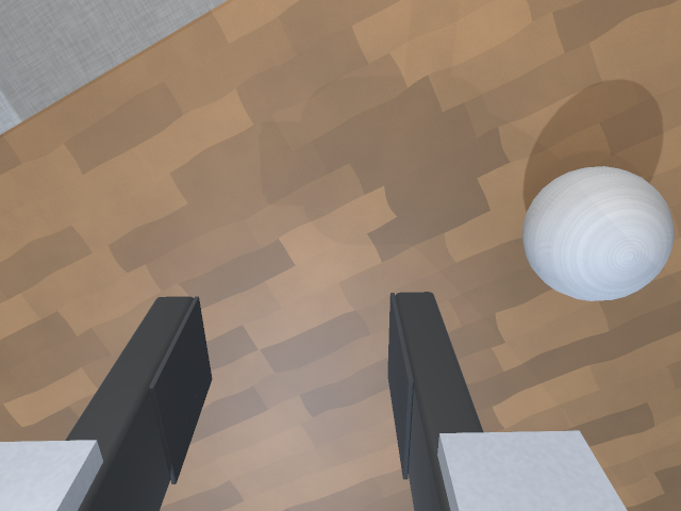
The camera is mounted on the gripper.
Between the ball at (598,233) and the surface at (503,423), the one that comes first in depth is the ball at (598,233).
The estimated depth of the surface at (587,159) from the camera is 10.5 inches.
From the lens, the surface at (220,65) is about 10.0 inches away.
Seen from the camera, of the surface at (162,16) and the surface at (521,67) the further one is the surface at (162,16).
